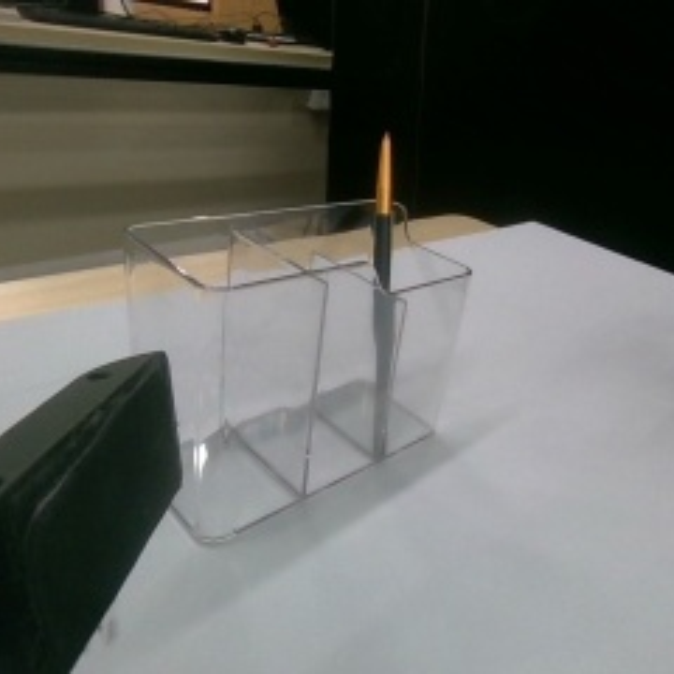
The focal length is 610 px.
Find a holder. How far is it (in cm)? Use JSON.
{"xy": [307, 352], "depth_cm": 20.5}
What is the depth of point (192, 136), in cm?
160.5
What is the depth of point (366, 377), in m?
0.235
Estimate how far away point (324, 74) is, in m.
1.311
